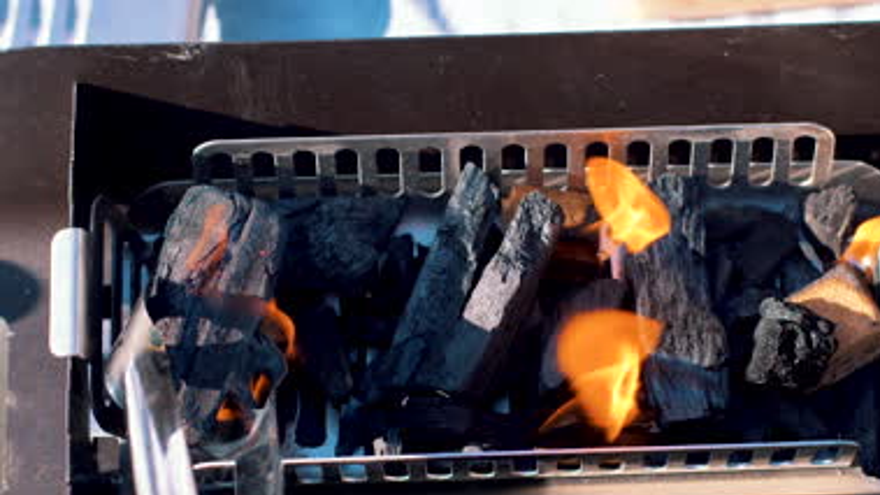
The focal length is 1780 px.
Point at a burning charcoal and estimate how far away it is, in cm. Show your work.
Position in the image: (219, 300)
Opposite edges: (212, 438), (221, 191)
Size in pixels = √((221 - 212)² + (438 - 191)²) = 247 px
Real size ≈ 8.0 cm
Depth = focal length × real size / size in pixels = 1780 × 8.0 / 247 = 57.7 cm
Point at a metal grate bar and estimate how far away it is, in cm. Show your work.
Position in the image: (583, 463)
Opposite edges: (193, 468), (853, 454)
Size in pixels = √((853 - 193)² + (468 - 454)²) = 660 px
Real size ≈ 22.1 cm
Depth = focal length × real size / size in pixels = 1780 × 22.1 / 660 = 59.6 cm
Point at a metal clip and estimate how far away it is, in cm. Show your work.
Position in the image: (70, 293)
Opposite edges: (68, 356), (70, 228)
Size in pixels = √((70 - 68)² + (356 - 228)²) = 128 px
Real size ≈ 4.1 cm
Depth = focal length × real size / size in pixels = 1780 × 4.1 / 128 = 57.0 cm
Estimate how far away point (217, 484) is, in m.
0.576
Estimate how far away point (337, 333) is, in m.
0.617
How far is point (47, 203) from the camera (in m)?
0.619
